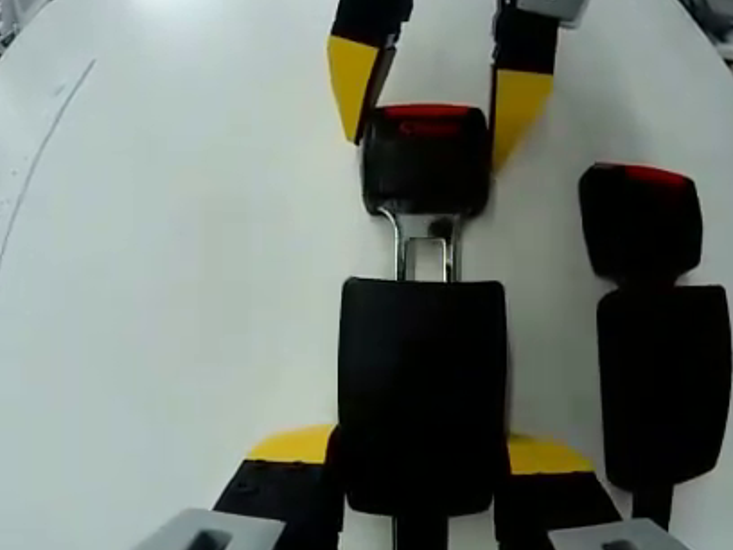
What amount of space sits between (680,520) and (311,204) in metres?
0.218

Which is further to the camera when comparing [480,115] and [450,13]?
[450,13]

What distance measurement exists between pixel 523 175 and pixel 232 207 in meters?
0.132

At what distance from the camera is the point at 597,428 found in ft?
0.382

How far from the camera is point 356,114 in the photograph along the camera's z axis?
14.8cm

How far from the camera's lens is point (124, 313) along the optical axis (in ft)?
0.507

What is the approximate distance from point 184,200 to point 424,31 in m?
0.167

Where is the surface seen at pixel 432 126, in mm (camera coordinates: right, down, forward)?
(25, -57, 137)

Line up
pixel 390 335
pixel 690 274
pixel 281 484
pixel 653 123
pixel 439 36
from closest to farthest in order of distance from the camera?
pixel 281 484 → pixel 390 335 → pixel 690 274 → pixel 653 123 → pixel 439 36

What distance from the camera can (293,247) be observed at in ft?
0.507

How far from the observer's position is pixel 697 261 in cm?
11.0

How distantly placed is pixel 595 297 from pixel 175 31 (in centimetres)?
33.7

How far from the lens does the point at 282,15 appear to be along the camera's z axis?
8.46 inches

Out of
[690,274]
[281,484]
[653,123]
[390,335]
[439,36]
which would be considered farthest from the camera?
[439,36]

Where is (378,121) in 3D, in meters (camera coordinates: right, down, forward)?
(0.004, -0.061, 0.142)

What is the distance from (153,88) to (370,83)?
0.561 ft

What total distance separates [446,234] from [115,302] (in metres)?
0.158

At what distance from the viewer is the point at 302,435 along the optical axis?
0.101 meters

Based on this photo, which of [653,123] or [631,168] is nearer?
[631,168]

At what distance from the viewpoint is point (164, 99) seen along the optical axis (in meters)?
0.200

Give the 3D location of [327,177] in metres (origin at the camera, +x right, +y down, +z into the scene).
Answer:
(-0.018, -0.043, 0.164)

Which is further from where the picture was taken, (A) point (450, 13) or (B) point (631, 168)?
(A) point (450, 13)

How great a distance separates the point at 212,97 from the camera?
7.58 inches
